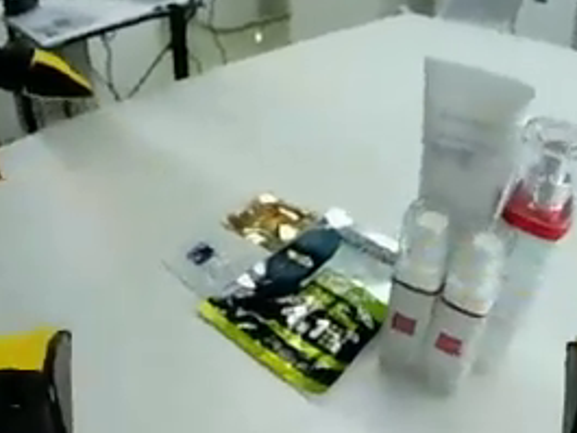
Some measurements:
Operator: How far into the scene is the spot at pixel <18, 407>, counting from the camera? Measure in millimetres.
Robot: From the lens, the spot at pixel <18, 407> is about 74 millimetres away.
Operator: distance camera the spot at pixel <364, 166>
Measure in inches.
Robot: In camera coordinates, the spot at pixel <364, 166> has a depth of 19.7 inches.
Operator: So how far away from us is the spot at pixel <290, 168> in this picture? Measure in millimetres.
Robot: Measured from the camera, the spot at pixel <290, 168> is 500 millimetres away.
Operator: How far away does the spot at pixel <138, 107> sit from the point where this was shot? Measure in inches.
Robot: The spot at pixel <138, 107> lies at roughly 25.5 inches from the camera.
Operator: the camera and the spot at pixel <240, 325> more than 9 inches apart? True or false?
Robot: True
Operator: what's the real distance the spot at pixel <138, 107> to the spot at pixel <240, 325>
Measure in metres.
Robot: Measured point to point, the spot at pixel <138, 107> and the spot at pixel <240, 325> are 0.443 metres apart.
